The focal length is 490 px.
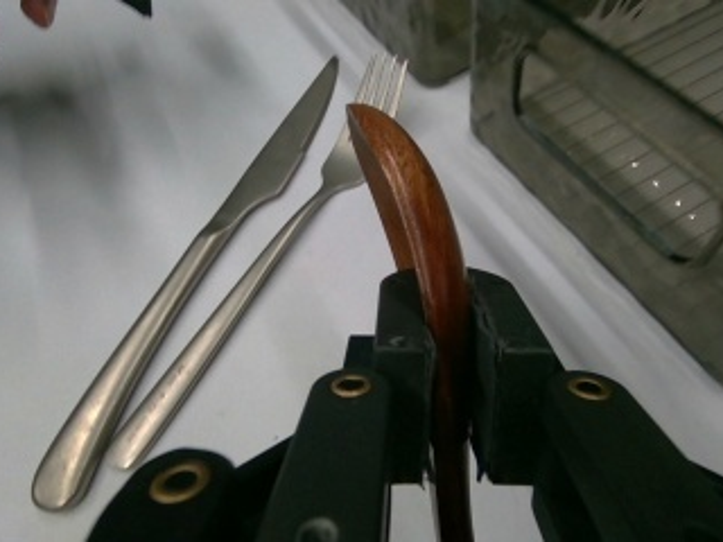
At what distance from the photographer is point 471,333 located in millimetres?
85

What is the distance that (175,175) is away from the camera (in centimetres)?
23.9

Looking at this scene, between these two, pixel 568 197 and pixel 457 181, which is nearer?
pixel 568 197

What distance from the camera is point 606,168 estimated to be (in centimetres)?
14.5

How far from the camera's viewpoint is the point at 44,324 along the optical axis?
20.6 cm

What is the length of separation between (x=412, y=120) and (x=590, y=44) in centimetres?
11.2

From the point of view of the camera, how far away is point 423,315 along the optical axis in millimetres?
84

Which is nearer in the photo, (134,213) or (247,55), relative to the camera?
(134,213)

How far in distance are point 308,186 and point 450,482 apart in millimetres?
160

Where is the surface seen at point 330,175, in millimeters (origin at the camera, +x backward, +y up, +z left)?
(-218, 42, 13)

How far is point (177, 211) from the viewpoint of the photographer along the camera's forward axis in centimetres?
22.5

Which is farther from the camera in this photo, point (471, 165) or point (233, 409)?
point (471, 165)

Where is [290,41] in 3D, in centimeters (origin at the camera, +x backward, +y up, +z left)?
(-28.0, 13.0, 4.0)

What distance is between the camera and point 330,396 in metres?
0.067

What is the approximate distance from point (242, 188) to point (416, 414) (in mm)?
170

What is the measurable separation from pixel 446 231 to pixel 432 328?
0.017 metres

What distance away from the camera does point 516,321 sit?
7.7 cm

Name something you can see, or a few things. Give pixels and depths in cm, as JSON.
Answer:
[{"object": "wooden spoon", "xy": [412, 204], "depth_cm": 8.4}]
